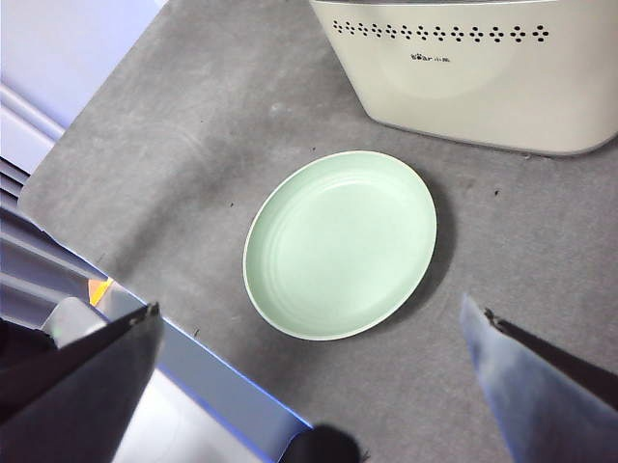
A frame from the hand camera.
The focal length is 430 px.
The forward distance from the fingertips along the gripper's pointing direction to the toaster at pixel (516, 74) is 20.9 cm.
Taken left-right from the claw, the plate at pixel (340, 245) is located 2.4 cm to the right.
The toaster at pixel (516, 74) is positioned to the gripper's right.
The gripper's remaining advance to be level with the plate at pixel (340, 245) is 27.6 cm.
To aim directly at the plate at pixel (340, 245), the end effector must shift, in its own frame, down.
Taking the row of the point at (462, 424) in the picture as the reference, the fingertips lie above it.
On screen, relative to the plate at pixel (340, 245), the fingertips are lower.
